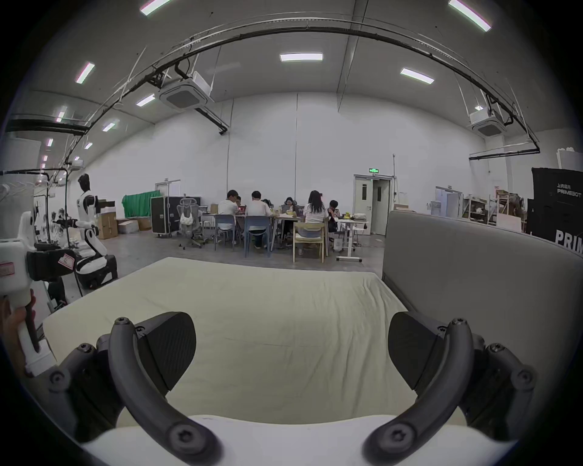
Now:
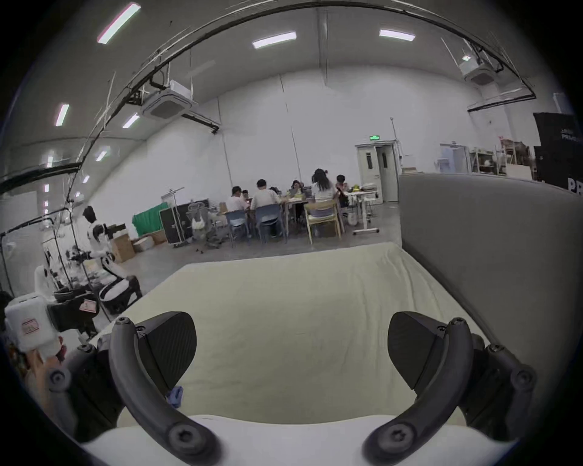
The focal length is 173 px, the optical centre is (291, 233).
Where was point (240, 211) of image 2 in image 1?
[230, 215]
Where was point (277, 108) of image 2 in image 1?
[287, 123]
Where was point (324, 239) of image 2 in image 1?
[306, 259]
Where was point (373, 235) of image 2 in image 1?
[355, 264]
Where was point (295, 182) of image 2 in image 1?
[289, 199]
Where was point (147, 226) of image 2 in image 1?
[135, 209]
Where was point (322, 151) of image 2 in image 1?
[320, 174]
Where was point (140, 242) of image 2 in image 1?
[126, 224]
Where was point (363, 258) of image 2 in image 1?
[342, 283]
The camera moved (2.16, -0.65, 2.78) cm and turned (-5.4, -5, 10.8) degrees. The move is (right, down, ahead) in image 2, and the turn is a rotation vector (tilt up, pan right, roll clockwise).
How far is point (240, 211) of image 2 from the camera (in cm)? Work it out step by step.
Match in image 1: (230, 215)
Lens distortion: small
Without the rotation = (230, 215) rotated by (5.4, 5, -10.8) degrees = (242, 209)
Parallax in x = 242 − 240 = 2 px, too small to triangulate
Depth ≈ 347.2 cm
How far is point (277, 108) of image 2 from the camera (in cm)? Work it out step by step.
Match in image 1: (287, 123)
Lens distortion: too large to triangulate
Depth ≈ 512.0 cm
